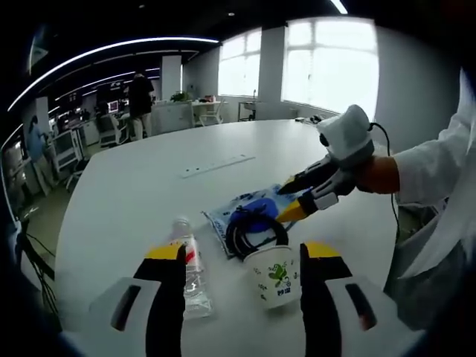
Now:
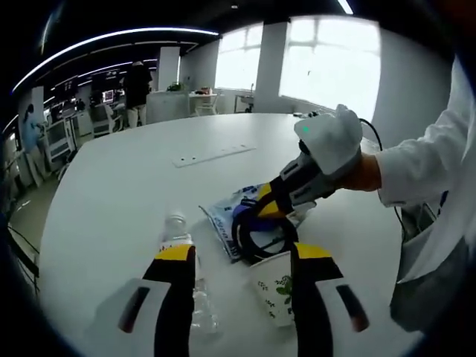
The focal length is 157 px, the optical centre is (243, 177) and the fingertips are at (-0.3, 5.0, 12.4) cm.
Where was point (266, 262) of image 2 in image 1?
[259, 252]
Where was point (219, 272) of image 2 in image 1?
[217, 267]
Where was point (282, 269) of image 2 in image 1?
[274, 259]
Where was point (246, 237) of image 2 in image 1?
[241, 238]
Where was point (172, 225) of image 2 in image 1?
[178, 227]
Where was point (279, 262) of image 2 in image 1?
[271, 253]
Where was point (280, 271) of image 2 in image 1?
[273, 260]
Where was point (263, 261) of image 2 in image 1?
[256, 252]
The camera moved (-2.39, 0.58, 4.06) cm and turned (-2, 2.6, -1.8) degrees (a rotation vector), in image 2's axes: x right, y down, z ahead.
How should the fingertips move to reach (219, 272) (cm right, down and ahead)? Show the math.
Same point in image 1: (217, 267)
Lens distortion: large, but it has little effect on this depth
Corrected for the turn = (217, 267) rotated by (2, -2.6, 1.8) degrees = (207, 260)
Disparity in x = 207 − 219 = -12 px
Pixels from centre = 207 − 243 = -36 px
Depth = (focal length × move right − pixels from centre × move ahead) ÷ disparity = (157 × (-2.39) − (-36) × 4.06) ÷ (-12) = (-375.23 − (-146.16)) ÷ (-12) = -229.07 ÷ (-12) = 19.1 cm
Right of the camera ≈ -3.3 cm
Down from the camera ≈ 13.5 cm
From the fingertips = (right, down, depth) − fingertips = (-3.3, 13.5, 19.1) − (-0.3, 5.0, 12.4) = (-3.0, 8.5, 6.7) cm
Between the fingers? no
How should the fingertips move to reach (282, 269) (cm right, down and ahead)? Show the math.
Same point in image 1: (274, 259)
Lens distortion: too large to triangulate
Depth ≈ 14.1 cm
Right of the camera ≈ 4.1 cm
Down from the camera ≈ 9.7 cm
From the fingertips = (right, down, depth) − fingertips = (4.1, 9.7, 14.1) − (-0.3, 5.0, 12.4) = (4.4, 4.7, 1.7) cm
Between the fingers? no
